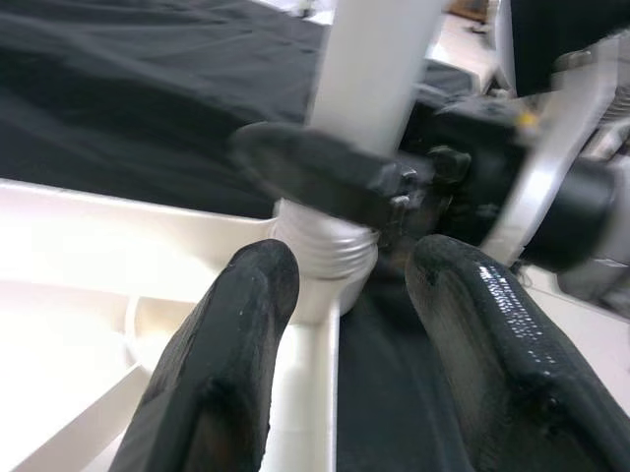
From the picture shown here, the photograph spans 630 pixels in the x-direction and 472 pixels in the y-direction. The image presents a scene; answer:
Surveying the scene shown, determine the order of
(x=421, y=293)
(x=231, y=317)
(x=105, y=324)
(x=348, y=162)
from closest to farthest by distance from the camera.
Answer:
(x=231, y=317), (x=421, y=293), (x=348, y=162), (x=105, y=324)

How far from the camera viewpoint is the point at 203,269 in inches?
8.31

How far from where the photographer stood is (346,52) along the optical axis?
138 millimetres

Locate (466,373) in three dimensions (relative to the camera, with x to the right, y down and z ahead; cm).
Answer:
(2.4, 2.4, 6.8)

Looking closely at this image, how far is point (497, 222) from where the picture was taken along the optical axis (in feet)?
0.417

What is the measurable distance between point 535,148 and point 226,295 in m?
0.103

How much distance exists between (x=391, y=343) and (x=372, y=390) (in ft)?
0.096

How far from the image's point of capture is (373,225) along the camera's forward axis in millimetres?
131

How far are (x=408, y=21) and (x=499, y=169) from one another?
5.6cm

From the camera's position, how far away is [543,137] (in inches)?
4.72

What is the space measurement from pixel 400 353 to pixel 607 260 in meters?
0.103

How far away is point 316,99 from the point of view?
0.151m

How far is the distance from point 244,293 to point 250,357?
12mm

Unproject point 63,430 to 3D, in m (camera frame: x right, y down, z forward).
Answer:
(-0.084, 0.063, 0.127)

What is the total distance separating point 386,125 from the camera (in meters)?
0.145

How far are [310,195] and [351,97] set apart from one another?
3.8 cm

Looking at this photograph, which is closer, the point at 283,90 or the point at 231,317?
the point at 231,317

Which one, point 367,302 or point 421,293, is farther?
point 367,302

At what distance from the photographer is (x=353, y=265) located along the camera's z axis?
177 millimetres

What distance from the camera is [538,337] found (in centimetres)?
6.0

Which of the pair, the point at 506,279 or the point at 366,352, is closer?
the point at 506,279

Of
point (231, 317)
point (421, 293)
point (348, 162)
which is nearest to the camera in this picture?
point (231, 317)

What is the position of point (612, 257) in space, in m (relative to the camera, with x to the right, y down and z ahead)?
(0.100, 0.008, 0.137)
